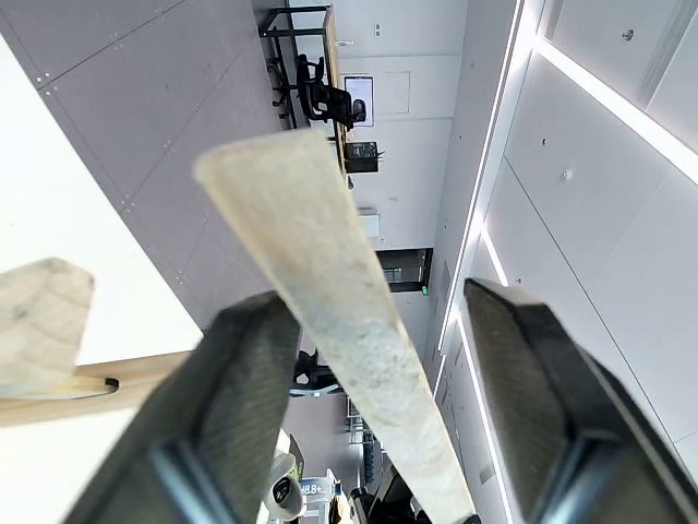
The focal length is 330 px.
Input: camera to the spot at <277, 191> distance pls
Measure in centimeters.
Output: 7.1
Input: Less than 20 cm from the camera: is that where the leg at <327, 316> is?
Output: yes
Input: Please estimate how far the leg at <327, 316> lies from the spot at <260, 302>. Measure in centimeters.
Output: 1.7
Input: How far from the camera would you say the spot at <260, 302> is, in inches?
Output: 3.1
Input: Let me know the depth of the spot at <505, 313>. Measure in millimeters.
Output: 72
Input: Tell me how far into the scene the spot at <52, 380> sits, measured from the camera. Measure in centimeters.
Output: 10.3
